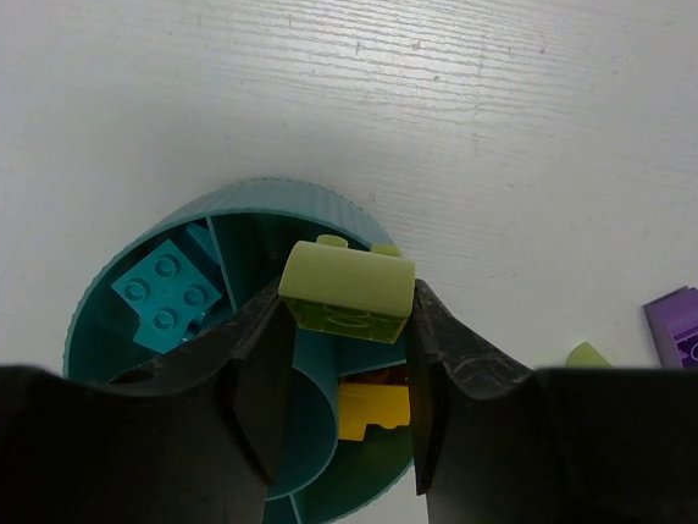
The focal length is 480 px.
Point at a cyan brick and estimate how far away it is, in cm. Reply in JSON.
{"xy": [170, 290], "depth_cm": 19.0}
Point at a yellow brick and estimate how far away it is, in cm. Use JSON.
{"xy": [371, 406], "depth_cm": 19.8}
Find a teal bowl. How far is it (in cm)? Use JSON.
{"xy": [110, 292], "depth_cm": 19.2}
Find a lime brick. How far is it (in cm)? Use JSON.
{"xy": [348, 290], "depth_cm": 12.7}
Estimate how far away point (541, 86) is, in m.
0.26
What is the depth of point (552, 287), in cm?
29.2
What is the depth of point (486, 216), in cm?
27.6
